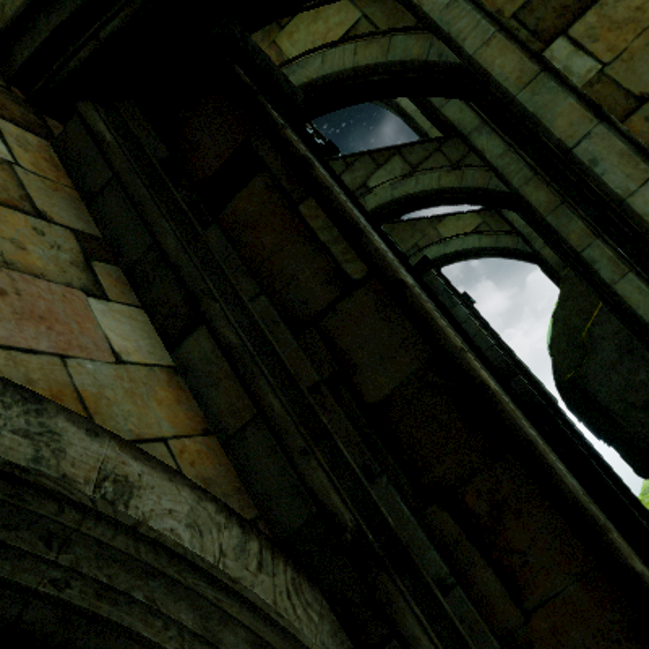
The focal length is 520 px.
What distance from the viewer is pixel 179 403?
7.33 feet

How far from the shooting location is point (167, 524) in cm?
163

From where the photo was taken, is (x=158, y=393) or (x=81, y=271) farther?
(x=81, y=271)

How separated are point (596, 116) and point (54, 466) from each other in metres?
6.20

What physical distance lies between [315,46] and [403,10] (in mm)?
1344

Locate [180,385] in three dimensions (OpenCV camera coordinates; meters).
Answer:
(-0.61, 0.27, 2.33)

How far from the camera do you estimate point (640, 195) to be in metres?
5.21

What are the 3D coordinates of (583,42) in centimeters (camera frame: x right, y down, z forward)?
(301, -325, 582)

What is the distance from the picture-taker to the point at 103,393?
195 cm

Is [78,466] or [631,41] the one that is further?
[631,41]

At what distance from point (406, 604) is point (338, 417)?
0.75 meters

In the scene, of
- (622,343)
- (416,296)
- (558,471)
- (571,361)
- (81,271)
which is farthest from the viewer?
(571,361)

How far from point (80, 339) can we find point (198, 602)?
3.47ft

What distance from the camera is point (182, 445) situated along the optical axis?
206 centimetres

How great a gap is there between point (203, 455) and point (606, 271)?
9.06 m

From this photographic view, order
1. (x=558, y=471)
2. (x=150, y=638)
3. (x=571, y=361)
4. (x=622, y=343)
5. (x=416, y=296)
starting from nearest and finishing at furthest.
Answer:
1. (x=150, y=638)
2. (x=558, y=471)
3. (x=416, y=296)
4. (x=622, y=343)
5. (x=571, y=361)

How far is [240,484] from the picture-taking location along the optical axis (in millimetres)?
2143

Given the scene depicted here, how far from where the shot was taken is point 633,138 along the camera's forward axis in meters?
5.33

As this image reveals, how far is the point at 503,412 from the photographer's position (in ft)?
6.04

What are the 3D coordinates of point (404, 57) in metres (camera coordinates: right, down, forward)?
(1.09, -3.51, 6.92)

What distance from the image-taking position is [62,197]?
9.00 feet

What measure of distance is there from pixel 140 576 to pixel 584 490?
5.72 feet

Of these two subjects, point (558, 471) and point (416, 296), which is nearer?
point (558, 471)
